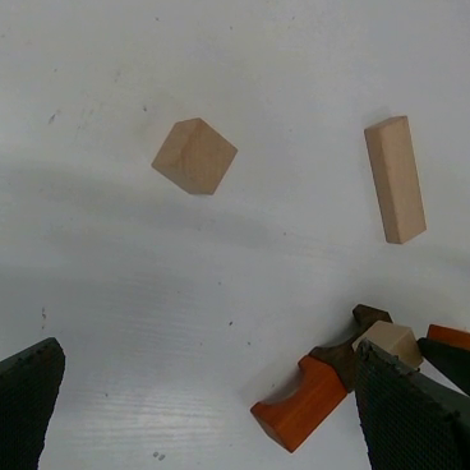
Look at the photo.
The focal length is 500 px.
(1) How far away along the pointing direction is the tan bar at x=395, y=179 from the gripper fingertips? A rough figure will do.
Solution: 0.21 meters
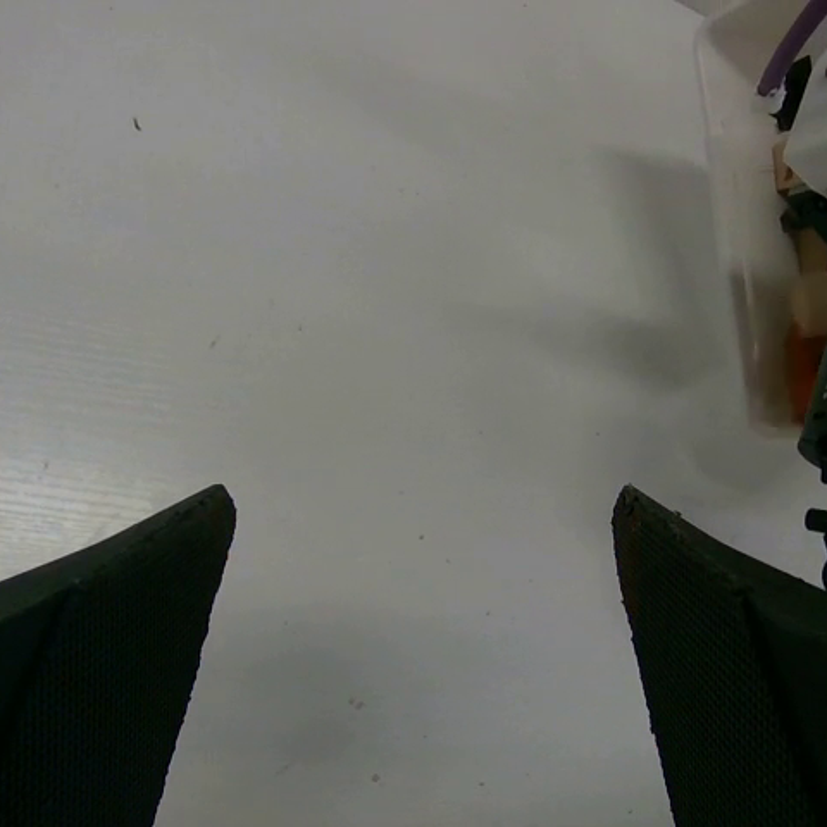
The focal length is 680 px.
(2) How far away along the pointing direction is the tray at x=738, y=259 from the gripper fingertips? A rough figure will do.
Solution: 0.24 meters
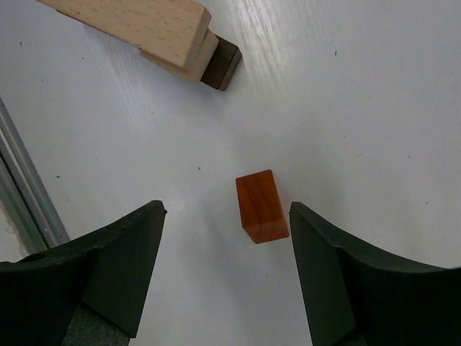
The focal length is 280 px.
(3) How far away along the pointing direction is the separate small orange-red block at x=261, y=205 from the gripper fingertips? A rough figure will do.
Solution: 0.03 meters
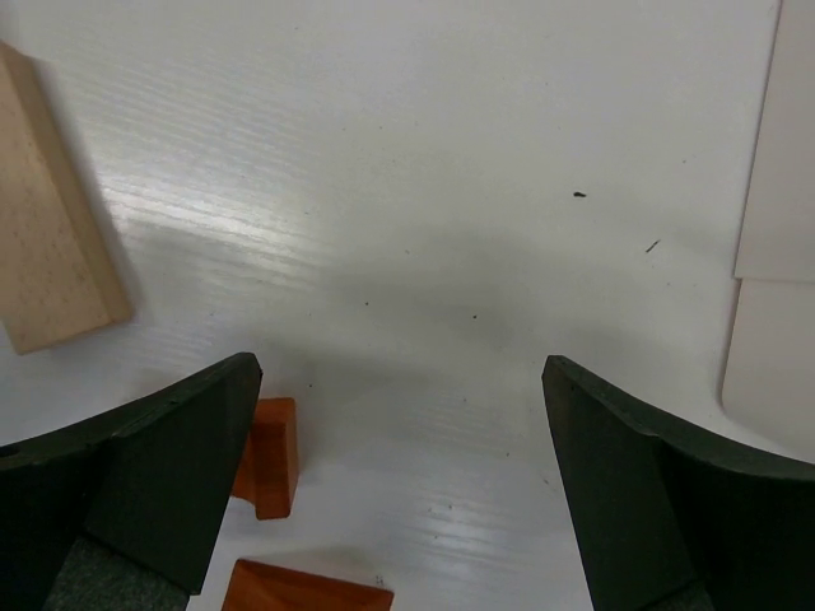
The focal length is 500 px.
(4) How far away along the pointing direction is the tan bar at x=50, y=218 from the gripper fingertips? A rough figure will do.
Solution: 0.03 meters
